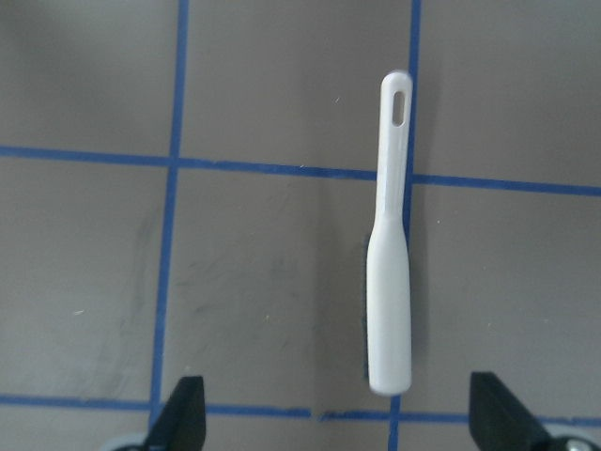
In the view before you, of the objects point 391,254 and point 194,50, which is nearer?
point 391,254

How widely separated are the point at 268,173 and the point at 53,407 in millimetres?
310

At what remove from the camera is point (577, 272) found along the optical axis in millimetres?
450

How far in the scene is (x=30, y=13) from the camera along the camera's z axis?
0.427 meters

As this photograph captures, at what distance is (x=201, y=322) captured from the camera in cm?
43.1

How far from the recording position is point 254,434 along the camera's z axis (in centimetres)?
43.3

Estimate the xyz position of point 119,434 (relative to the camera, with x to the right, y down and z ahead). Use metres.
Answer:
(-0.179, 0.204, 0.426)

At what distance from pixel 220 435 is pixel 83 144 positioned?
317 millimetres

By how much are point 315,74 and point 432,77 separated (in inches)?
4.70

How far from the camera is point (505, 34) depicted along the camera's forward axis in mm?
450

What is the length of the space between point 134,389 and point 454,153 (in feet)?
1.302

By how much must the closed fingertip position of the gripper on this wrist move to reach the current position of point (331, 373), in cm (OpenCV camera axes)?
(1.8, 8.9, 27.6)

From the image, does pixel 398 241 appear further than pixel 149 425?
No

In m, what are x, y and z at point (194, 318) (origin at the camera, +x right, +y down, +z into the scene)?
(-0.106, 0.091, 0.431)

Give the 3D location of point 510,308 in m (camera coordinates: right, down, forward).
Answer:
(0.214, 0.084, 0.447)

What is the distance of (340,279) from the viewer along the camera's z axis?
0.438 meters

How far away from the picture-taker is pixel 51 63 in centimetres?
42.7

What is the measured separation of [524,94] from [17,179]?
0.517 m

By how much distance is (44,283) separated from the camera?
0.424 m

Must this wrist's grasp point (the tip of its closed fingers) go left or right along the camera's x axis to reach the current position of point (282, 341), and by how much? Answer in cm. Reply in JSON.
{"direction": "left", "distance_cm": 3.2}

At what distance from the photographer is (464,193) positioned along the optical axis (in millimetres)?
446

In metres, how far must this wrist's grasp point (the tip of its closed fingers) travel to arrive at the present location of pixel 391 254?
0.244

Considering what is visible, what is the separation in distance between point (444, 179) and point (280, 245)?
7.10 inches

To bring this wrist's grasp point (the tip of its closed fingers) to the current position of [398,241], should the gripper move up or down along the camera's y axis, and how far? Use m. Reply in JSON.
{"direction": "up", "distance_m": 0.045}
